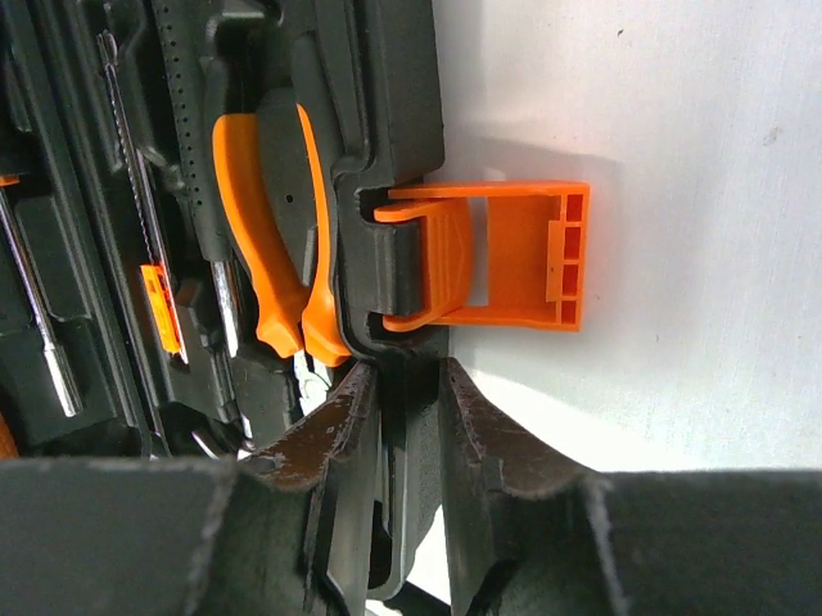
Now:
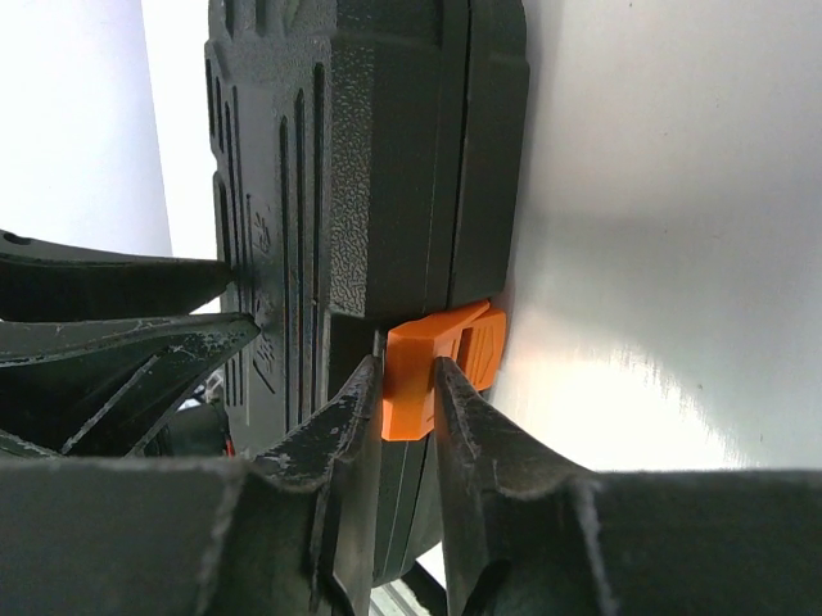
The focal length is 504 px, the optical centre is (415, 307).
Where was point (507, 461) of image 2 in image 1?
on the gripper
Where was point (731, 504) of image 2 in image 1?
on the gripper
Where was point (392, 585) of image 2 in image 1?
hidden
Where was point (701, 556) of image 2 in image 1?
on the gripper
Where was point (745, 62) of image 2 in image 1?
out of view
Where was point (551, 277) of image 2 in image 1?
hidden
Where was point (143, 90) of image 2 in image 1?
out of view
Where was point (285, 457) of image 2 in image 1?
on the gripper
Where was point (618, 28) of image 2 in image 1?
out of view
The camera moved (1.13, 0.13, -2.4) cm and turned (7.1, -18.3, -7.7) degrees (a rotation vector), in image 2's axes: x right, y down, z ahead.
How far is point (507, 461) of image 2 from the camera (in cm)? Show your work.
In image 1: it moves with the camera, so can't triangulate
Depth by eye ≈ 7.5 cm
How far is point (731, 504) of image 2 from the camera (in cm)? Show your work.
In image 1: it moves with the camera, so can't triangulate
Depth by eye ≈ 3.3 cm
